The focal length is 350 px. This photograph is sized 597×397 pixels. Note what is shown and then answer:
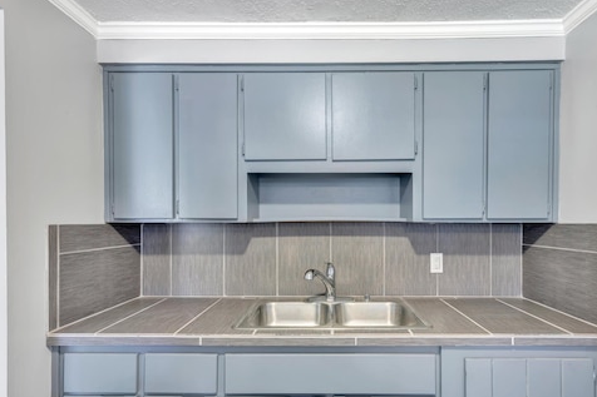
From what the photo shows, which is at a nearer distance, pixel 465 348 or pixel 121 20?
pixel 465 348

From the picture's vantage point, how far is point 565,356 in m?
1.31

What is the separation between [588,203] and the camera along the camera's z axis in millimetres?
1484

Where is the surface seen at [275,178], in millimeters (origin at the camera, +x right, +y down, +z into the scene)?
(-124, -109, 2080)

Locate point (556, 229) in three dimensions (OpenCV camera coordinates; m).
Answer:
(1.30, 0.16, 1.68)

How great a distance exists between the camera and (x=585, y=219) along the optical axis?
1.50 meters

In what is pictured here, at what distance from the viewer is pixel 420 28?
1.75 meters

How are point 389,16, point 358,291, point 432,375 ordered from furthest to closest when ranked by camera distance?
point 358,291
point 389,16
point 432,375

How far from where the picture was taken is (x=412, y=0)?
62.4 inches

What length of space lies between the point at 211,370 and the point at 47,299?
2.41ft

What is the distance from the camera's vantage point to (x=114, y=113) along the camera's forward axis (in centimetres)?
190

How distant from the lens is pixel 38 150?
1.53 metres

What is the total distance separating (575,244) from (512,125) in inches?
25.1

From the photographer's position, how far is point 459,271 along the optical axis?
6.54ft

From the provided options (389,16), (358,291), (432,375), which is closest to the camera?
(432,375)

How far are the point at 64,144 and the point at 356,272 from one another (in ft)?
5.15

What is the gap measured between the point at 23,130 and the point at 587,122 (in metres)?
2.34

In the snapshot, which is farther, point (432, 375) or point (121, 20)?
point (121, 20)

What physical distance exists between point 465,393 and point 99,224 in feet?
6.09

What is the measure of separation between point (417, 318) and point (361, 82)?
1186mm

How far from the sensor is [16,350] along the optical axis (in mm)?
1375

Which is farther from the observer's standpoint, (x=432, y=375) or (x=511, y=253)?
(x=511, y=253)

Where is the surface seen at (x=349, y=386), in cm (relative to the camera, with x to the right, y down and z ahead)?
(21, 76, 137)
